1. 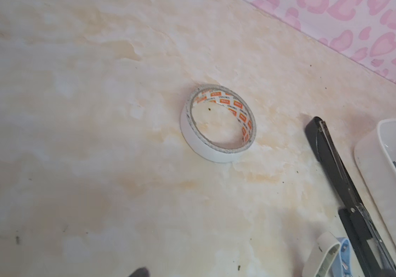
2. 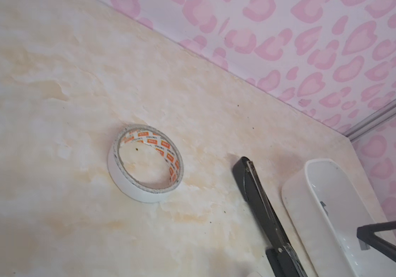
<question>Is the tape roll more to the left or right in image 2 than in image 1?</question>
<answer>left</answer>
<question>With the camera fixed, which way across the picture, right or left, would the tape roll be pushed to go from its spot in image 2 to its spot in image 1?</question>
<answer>right</answer>
